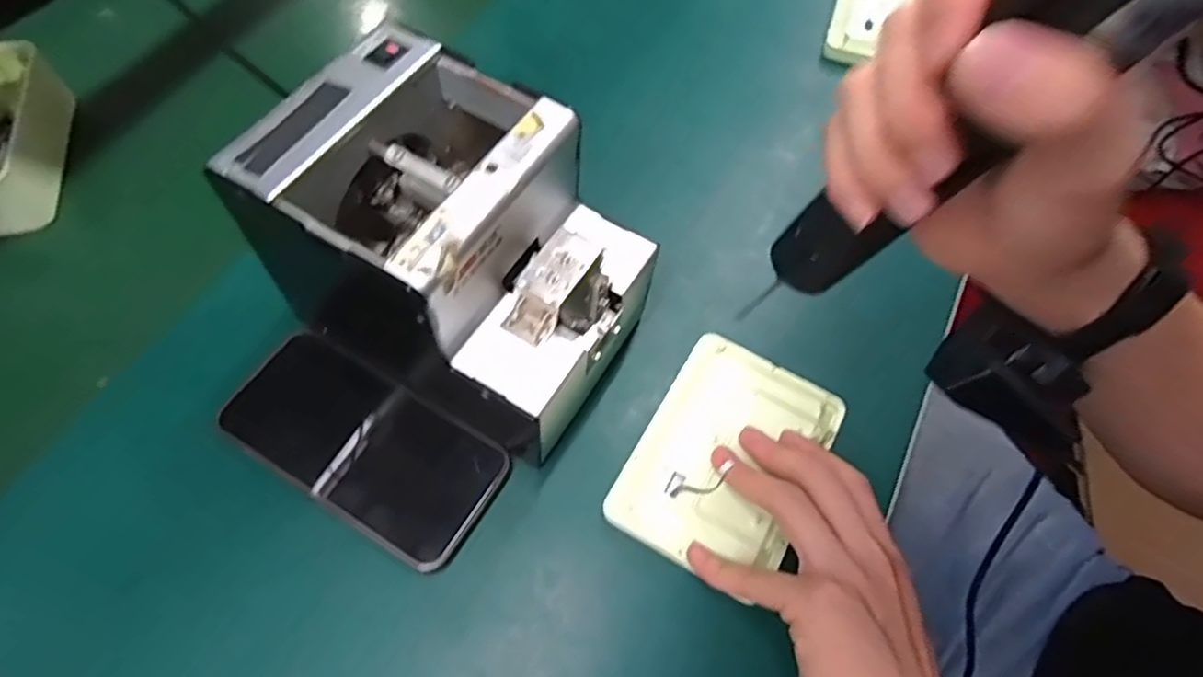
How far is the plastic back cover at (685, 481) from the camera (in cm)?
38.5
